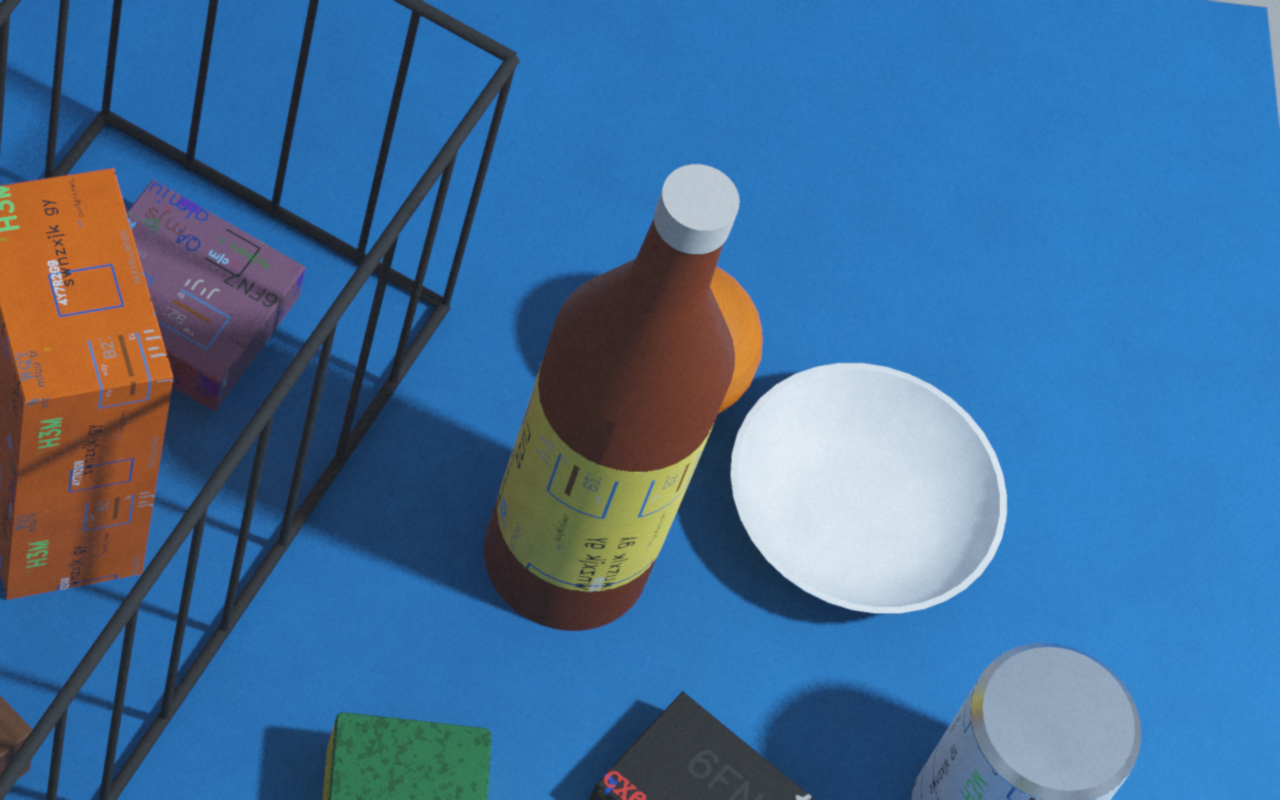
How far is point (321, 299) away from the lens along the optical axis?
169.2cm

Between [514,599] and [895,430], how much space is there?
20.5 cm

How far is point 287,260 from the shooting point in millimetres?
1667

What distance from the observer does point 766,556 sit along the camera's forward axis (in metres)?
1.634

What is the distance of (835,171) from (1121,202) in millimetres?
145

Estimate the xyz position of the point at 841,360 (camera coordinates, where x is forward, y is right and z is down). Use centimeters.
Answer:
(173.0, 9.5, -1.9)

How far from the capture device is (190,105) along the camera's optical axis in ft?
5.681

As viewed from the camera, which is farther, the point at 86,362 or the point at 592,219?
the point at 592,219

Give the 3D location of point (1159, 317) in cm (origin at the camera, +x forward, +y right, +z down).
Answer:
(177.7, 25.3, -4.0)

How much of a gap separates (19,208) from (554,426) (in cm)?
23.5

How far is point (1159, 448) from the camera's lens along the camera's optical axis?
1.739 m

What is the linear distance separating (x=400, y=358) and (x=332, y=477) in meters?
0.062

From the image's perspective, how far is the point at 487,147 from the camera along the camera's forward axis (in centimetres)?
158.2

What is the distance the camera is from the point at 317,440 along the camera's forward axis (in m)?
1.655

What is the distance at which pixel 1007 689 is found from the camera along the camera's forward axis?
1533 millimetres

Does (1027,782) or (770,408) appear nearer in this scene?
(1027,782)

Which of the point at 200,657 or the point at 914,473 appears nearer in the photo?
the point at 200,657
